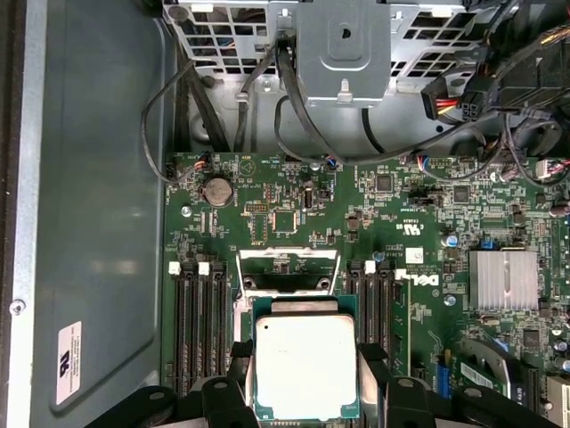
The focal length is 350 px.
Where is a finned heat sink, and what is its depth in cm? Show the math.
Location: (503, 281)
Opposite edges: (470, 282), (537, 280)
Size in the image = sqrt((537 - 470)^2 + (282 - 280)^2) = 67 px
True size ≈ 4.8 cm
Distance = focal length * true size / size in the image = 350 * 4.8 / 67 = 25.1 cm
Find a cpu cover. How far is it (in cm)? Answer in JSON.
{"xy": [287, 253], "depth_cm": 26.0}
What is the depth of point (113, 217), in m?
0.187
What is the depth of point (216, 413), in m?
0.088
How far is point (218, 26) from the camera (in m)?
0.209
